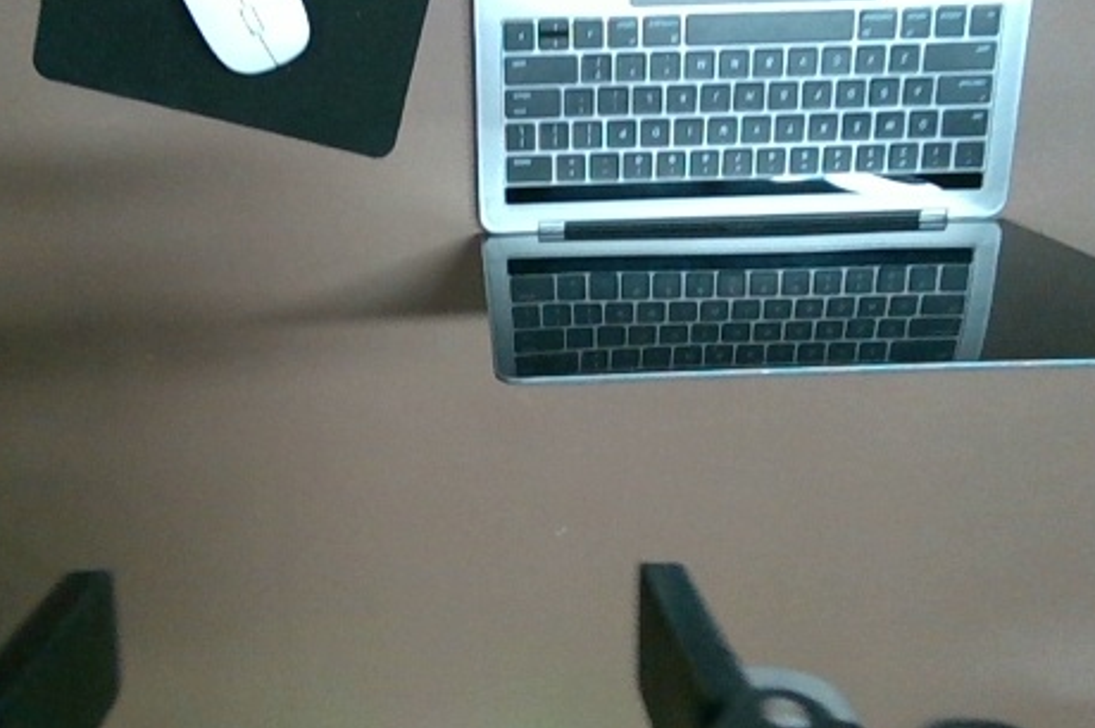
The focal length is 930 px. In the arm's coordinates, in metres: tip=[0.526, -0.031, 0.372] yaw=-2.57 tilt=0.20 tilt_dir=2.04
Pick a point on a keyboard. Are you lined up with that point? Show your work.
Keyboard: pixel (734, 96)
Where the gripper would land: (431, 168)
Gap right in the picture ≈ 0.168 m
Gap up in the picture ≈ 0.039 m
Picture right, in the arm's axes = (cos(yaw), sin(yaw)) = (cos(-2.57), sin(-2.57)) = (-0.841, -0.541)
Picture up, in the arm's axes = (-sin(yaw), cos(yaw)) = (0.541, -0.841)
Move = gap right × picture right + gap up × picture up = 0.168 × (-0.841, -0.541) + 0.039 × (0.541, -0.841) = (-0.120, -0.124) m
New position = tip + move = (0.526, -0.031) + (-0.120, -0.124) = (0.406, -0.155) m
Length of the move = √((-0.120)² + (-0.124)²) = 0.173 m
Lined up (within 0.02 m)? 0.173 ≥ 0.02, so no
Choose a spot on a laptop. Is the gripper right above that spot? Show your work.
Laptop: pixel (751, 36)
Where the gripper would land: (431, 168)
Gap right in the picture ≈ 0.175 m
Gap up in the picture ≈ 0.071 m
Picture right, in the arm's axes = (cos(yaw), sin(yaw)) = (cos(-2.57), sin(-2.57)) = (-0.841, -0.541)
Picture up, in the arm's axes = (-sin(yaw), cos(yaw)) = (0.541, -0.841)
Move = gap right × picture right + gap up × picture up = 0.175 × (-0.841, -0.541) + 0.071 × (0.541, -0.841) = (-0.109, -0.154) m
New position = tip + move = (0.526, -0.031) + (-0.109, -0.154) = (0.417, -0.185) m
Length of the move = √((-0.109)² + (-0.154)²) = 0.189 m
Lined up (within 0.02 m)? 0.189 ≥ 0.02, so no
